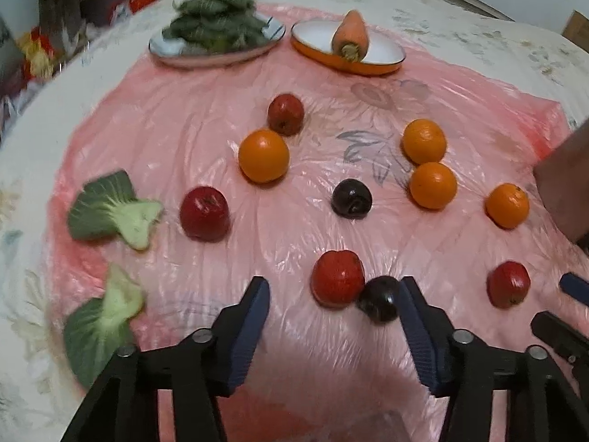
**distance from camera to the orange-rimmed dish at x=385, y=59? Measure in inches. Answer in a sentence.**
In camera coordinates, the orange-rimmed dish at x=385, y=59 has a depth of 13.4 in.

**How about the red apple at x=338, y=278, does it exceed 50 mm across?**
no

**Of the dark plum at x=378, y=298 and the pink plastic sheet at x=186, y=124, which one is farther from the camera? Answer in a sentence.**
Comparing the pink plastic sheet at x=186, y=124 with the dark plum at x=378, y=298, the object at greater depth is the pink plastic sheet.

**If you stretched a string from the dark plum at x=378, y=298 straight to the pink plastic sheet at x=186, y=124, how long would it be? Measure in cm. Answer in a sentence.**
The distance from the dark plum at x=378, y=298 to the pink plastic sheet at x=186, y=124 is 19.8 cm.

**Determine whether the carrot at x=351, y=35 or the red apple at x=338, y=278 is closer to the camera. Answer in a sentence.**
Measured from the camera, the closer of the carrot at x=351, y=35 and the red apple at x=338, y=278 is the red apple.

